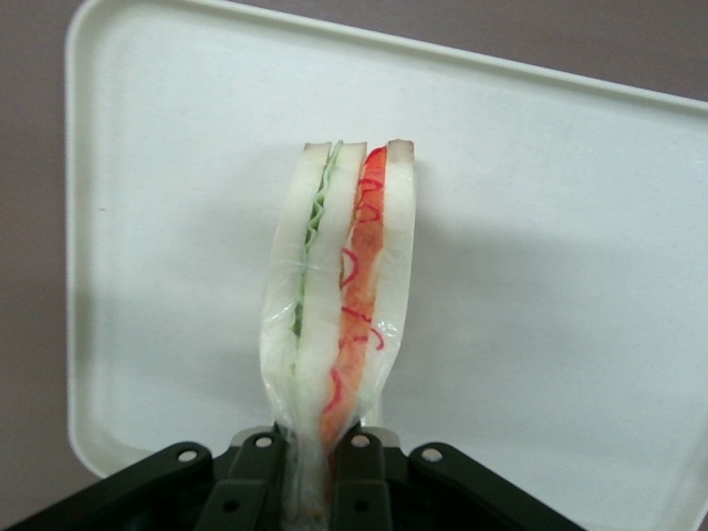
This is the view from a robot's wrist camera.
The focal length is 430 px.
**Question:** Which one's nearer, pixel (x=615, y=269) or the sandwich seen at (x=343, y=299)?
**Answer:** sandwich seen at (x=343, y=299)

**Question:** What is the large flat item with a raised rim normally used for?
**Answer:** It is normally used for holding or carrying food and other items.

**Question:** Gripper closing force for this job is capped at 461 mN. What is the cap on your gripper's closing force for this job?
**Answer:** 461 mN

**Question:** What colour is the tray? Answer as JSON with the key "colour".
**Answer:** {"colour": "white"}

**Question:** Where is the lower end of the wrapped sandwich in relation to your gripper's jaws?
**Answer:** Between the jaws

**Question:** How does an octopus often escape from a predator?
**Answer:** An octopus often squirts a cloud of ink and jets away.

